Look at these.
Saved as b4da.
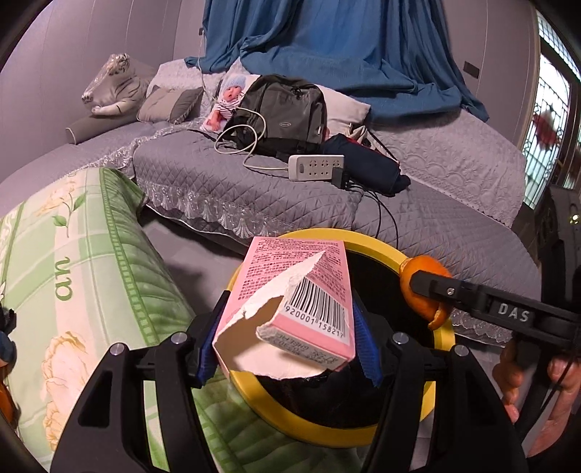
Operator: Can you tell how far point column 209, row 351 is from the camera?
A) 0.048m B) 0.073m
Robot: B) 0.073m
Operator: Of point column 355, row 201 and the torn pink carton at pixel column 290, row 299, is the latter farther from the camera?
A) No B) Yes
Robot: A) No
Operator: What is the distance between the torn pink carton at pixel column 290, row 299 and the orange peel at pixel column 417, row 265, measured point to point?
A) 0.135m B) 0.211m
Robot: A) 0.135m
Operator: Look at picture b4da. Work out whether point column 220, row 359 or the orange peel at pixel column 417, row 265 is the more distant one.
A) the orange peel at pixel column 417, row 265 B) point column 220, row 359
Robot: A) the orange peel at pixel column 417, row 265
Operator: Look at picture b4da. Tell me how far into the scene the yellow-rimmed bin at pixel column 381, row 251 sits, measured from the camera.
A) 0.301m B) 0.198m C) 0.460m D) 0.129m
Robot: A) 0.301m
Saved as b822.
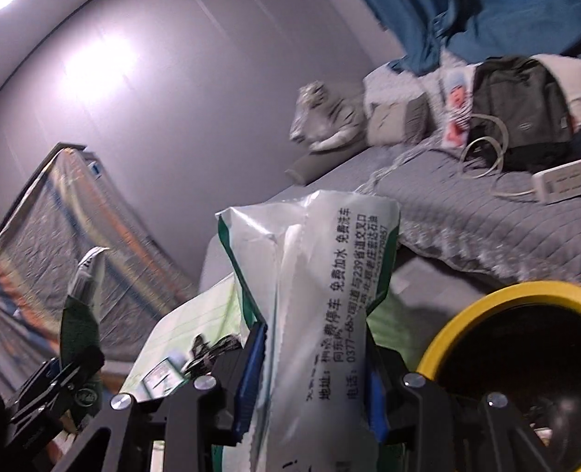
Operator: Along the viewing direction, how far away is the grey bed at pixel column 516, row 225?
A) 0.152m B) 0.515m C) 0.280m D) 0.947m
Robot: B) 0.515m
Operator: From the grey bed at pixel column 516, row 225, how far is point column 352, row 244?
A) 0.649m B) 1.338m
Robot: A) 0.649m
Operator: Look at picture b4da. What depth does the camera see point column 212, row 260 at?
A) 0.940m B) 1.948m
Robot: A) 0.940m
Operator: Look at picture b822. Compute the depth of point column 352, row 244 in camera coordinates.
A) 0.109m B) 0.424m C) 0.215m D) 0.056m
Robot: A) 0.109m
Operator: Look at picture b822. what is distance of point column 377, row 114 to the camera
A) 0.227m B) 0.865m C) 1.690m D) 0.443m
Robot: C) 1.690m
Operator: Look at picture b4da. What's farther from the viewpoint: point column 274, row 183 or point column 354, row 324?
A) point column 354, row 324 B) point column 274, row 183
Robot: B) point column 274, row 183
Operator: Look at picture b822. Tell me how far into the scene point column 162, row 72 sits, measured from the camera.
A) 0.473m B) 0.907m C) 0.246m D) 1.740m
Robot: D) 1.740m
